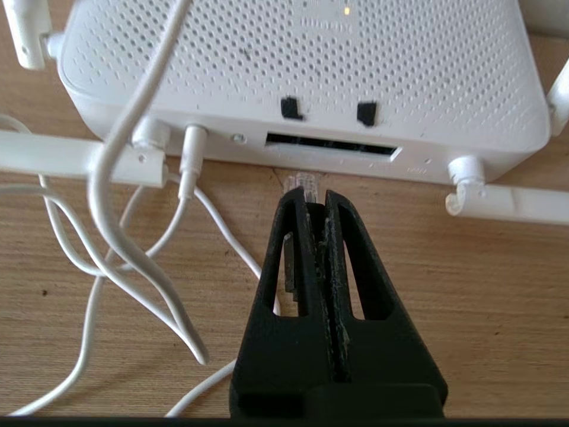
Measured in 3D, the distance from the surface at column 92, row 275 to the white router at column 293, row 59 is 4.6 inches.
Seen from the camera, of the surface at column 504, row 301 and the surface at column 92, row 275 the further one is the surface at column 504, row 301.
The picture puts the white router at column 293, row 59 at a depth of 6.1 inches.
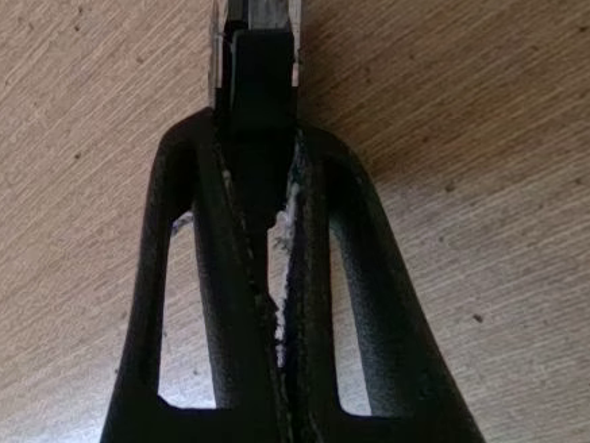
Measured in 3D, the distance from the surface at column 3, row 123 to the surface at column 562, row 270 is 4.6 inches.
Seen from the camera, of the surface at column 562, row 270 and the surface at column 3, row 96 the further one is the surface at column 3, row 96.
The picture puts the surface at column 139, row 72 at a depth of 5.9 inches.
